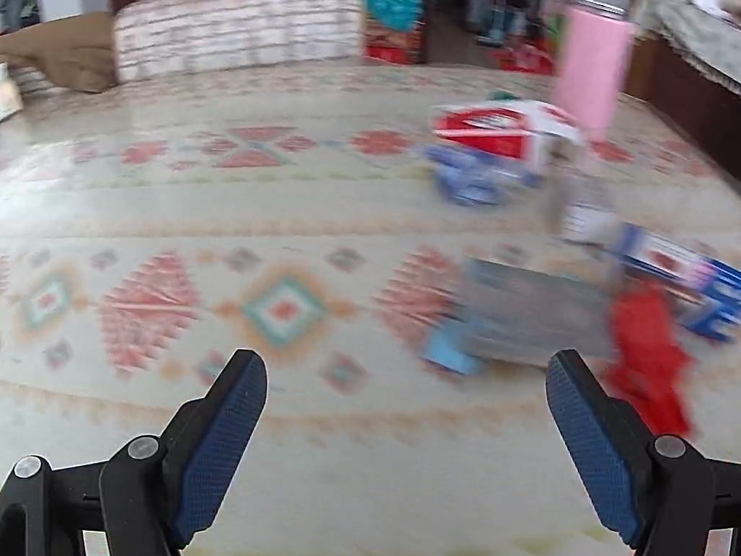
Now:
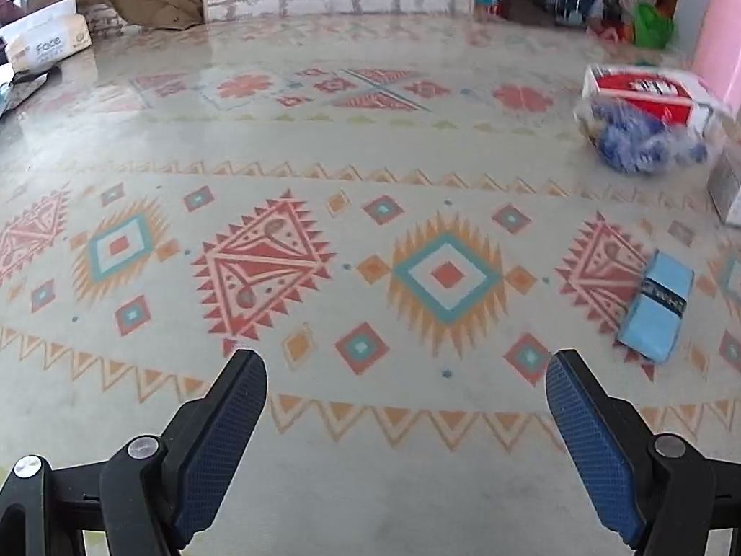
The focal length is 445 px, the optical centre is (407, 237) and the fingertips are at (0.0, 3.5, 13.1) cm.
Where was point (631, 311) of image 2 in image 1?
[439, 329]
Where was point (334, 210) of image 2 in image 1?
[203, 262]
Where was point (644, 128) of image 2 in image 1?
[476, 163]
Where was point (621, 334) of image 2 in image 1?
[425, 350]
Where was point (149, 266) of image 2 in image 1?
[68, 316]
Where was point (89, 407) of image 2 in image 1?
[30, 426]
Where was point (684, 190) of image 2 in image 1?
[524, 214]
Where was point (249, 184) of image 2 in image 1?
[142, 244]
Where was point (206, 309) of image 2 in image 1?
[108, 347]
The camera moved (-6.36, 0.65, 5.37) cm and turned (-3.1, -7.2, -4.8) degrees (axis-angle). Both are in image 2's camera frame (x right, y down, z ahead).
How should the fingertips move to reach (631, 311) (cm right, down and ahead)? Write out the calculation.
In image 1: (439, 329)
Lens distortion: too large to triangulate
Depth ≈ 18.2 cm
Right of the camera ≈ 10.2 cm
Down from the camera ≈ 3.3 cm
Offset = (right, down, depth) - fingertips = (10.2, 3.3, 18.2) - (0.0, 3.5, 13.1) = (10.2, -0.2, 5.1) cm
If I closed now, would that point be between the fingertips? no
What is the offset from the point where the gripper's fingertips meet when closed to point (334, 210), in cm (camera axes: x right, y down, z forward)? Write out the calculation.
In image 1: (203, 262)
Lens distortion: too large to triangulate
Depth ≈ 24.6 cm
Right of the camera = (x - centre x) · depth / focal length = (334 - 407) · 24.6 / 445 = -4.0 cm
Down from the camera = (y - centre y) · depth / focal length = (210 - 237) · 24.6 / 445 = -1.5 cm
Offset = (right, down, depth) - fingertips = (-4.0, -1.5, 24.6) - (0.0, 3.5, 13.1) = (-4.0, -5.0, 11.5) cm
If I closed now, would that point be between the fingertips? no
